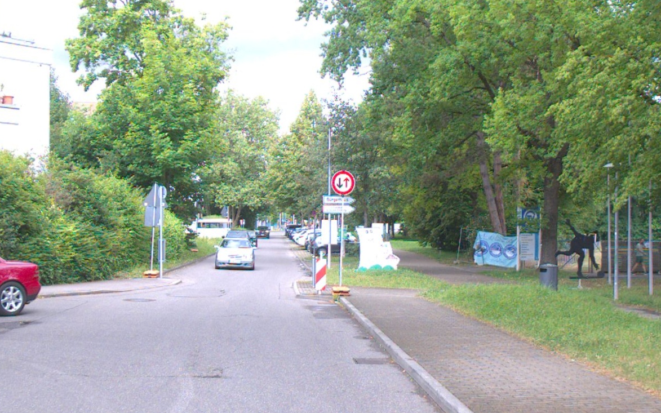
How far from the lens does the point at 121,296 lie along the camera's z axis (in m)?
22.3

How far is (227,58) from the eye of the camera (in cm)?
5250

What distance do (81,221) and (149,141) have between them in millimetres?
18300

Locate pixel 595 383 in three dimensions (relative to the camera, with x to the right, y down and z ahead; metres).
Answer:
(2.57, 1.64, 8.81)

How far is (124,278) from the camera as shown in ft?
94.1

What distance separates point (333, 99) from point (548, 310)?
27895mm

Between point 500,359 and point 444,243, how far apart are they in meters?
56.7

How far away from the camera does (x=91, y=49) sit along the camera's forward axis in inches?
1898

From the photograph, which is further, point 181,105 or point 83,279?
point 181,105

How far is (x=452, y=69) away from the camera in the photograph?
34.6m

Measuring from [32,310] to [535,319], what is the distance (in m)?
9.03

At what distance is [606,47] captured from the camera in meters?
27.2

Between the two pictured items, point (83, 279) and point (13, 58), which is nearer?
point (83, 279)

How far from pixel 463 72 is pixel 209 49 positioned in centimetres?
1907

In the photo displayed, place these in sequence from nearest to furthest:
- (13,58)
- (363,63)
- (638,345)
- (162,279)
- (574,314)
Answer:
(638,345) < (574,314) < (162,279) < (13,58) < (363,63)

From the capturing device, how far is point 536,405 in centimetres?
787

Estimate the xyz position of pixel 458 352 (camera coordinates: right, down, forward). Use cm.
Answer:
(162, 177, 1151)

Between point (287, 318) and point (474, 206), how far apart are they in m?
40.4

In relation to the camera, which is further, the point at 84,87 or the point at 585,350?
the point at 84,87

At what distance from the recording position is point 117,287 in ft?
81.6

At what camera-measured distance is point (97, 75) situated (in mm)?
49089

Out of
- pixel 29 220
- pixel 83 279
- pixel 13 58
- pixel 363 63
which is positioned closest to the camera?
pixel 29 220

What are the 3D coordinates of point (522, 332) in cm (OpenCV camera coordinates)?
(278, 174, 1320)
